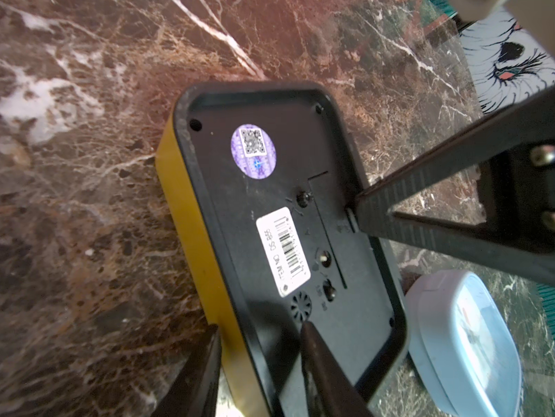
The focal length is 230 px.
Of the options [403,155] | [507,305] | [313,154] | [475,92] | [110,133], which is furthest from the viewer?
[475,92]

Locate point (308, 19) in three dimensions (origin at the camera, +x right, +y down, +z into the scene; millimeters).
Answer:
(27, -159, 208)

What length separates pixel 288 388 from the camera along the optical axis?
0.303 feet

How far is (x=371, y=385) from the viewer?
0.117 metres

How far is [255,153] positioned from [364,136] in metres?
0.163

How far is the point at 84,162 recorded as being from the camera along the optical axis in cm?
9.2

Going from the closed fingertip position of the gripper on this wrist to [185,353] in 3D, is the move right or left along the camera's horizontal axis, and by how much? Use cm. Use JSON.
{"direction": "left", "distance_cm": 3.4}

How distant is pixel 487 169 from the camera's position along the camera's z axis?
0.376 feet

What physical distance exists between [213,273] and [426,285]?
0.205 m

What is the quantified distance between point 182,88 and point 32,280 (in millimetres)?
105

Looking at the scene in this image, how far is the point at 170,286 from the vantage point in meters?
0.105

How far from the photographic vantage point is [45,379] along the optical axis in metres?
0.076

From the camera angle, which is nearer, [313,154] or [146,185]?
[146,185]

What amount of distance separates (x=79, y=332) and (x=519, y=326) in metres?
0.568

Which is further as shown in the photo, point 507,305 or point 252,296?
point 507,305

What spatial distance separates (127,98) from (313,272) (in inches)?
4.61

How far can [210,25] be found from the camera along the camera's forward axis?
142 millimetres

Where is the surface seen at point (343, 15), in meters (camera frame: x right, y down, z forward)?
(0.068, -0.190, 0.248)

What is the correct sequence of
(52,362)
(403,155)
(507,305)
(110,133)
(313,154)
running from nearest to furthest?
(52,362) < (110,133) < (313,154) < (403,155) < (507,305)

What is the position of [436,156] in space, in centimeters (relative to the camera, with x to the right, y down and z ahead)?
(6.5, -2.0, 10.1)

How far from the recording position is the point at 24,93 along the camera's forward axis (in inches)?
3.26

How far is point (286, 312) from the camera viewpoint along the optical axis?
9.8 cm

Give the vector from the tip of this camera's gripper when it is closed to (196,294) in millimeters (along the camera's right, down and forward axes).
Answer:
(-31, -9, 15)

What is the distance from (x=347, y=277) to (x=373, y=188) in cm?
4.4

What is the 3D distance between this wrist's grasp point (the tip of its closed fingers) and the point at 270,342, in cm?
0.7

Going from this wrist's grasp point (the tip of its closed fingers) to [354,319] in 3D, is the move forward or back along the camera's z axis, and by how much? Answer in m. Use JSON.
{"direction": "forward", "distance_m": 0.024}

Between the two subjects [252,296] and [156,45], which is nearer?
[252,296]
